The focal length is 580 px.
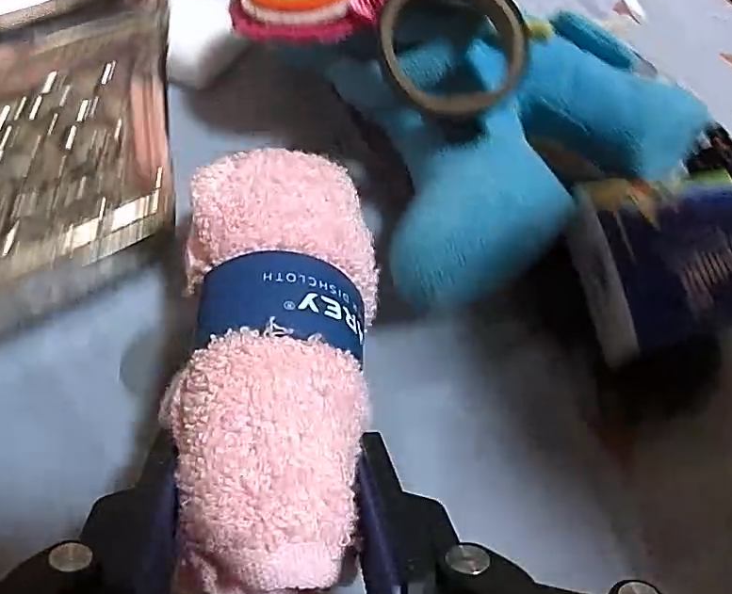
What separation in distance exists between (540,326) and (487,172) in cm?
5.3

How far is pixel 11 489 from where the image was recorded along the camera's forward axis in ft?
0.40

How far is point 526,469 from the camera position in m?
0.15

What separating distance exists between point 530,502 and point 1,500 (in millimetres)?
138

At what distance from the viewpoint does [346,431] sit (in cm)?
11.1

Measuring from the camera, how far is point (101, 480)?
128 mm

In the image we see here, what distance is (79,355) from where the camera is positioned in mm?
148

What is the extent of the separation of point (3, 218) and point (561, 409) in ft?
0.53

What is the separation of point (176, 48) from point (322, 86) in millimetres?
67

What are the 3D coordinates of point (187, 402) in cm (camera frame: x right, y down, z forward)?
(-3.4, 2.1, 10.8)

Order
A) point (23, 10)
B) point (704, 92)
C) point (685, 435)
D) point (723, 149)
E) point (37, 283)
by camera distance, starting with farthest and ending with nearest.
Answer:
1. point (704, 92)
2. point (723, 149)
3. point (685, 435)
4. point (37, 283)
5. point (23, 10)

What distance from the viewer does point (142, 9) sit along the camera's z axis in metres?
0.11

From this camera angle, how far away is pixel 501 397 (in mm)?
164

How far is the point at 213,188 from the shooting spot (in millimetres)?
143

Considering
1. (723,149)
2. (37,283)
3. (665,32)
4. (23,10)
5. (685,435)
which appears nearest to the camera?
(23,10)

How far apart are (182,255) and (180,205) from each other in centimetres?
2.3

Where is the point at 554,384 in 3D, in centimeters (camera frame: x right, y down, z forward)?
(5.8, 2.6, 17.0)

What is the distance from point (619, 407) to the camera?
168 mm

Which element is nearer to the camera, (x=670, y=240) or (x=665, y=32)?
(x=670, y=240)

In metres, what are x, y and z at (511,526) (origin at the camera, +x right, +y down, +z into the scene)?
(0.040, 0.059, 0.140)

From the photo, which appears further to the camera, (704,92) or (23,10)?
(704,92)

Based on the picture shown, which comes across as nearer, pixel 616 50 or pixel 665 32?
pixel 616 50

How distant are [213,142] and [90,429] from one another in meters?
0.12
